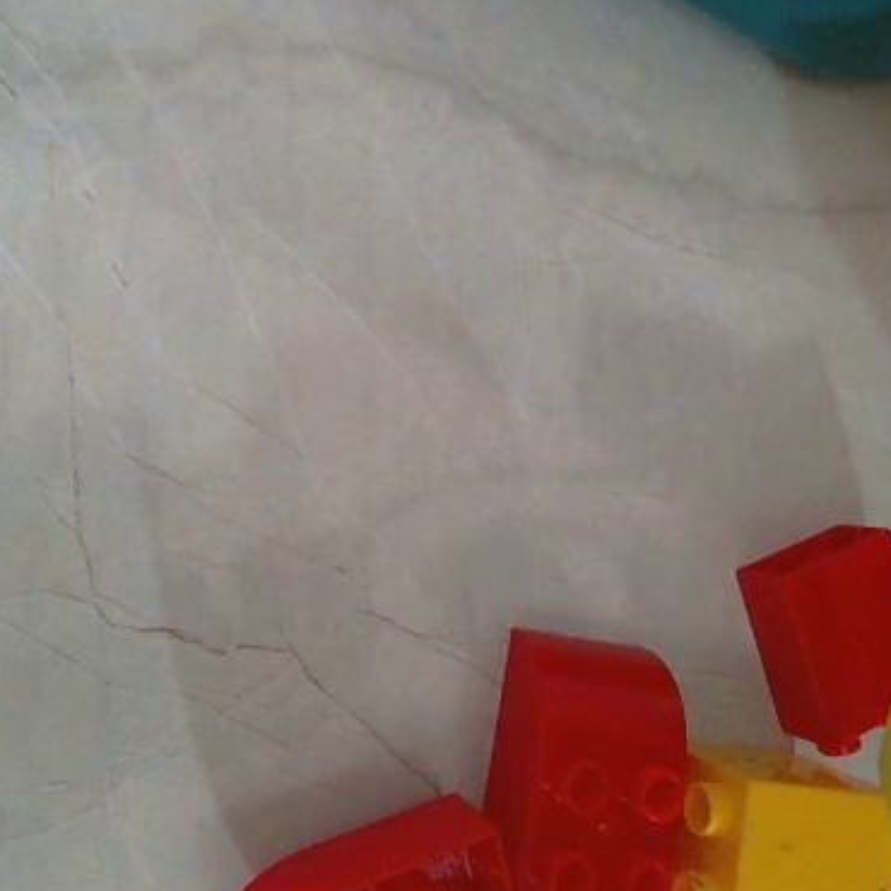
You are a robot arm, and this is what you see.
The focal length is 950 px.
Q1. Putting the yellow lego at x=795, y=860 and the small red block at x=410, y=880 in a lunchbox without changing their sideways order in the image, on which side does the yellow lego at x=795, y=860 end up: left or right?
A: right B: left
A1. A

Q2. Reading this image like a line of Arabic text, which would you reach first, the small red block at x=410, y=880 or the red lego at x=829, y=603?
A: the red lego B: the small red block
A2. A

Q3. Which sideways error, left or right from the camera's view, does the red lego at x=829, y=603 have when the gripper is the reference?
A: left B: right
A3. B

Q4. If the photo were rotated a quarter turn clockwise, would the yellow lego at x=795, y=860 end up nearer the top or bottom?
A: top B: bottom
A4. B

